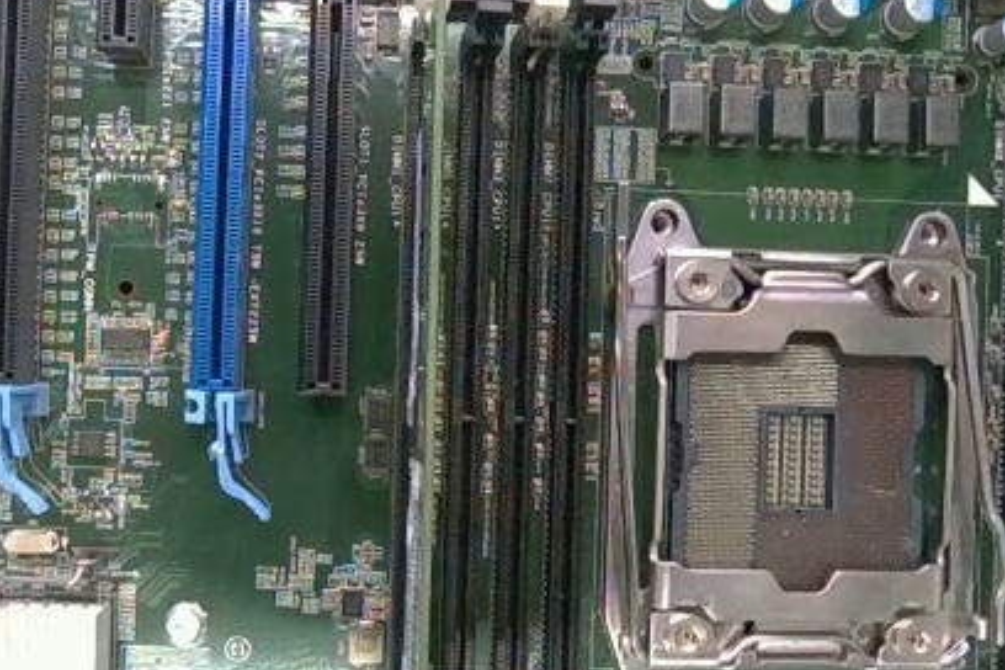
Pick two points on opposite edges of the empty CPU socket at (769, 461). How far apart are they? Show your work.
Actual size ≈ 7.7 cm
Edges: (610, 455), (989, 470)
Size in the image = √((989 − 610)² + (470 − 455)²) = 379 px
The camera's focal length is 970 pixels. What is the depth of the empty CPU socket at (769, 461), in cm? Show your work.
Distance from the camera = focal length × actual size ÷ size in the image = 970 × 7.7 ÷ 379 = 19.7 cm
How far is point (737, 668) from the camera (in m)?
0.193
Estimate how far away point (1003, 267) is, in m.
0.199
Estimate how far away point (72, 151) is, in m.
0.193
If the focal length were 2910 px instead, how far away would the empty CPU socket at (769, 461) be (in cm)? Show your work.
Distance from the camera = focal length × actual size ÷ size in the image = 2910 × 7.7 ÷ 379 = 59.1 cm
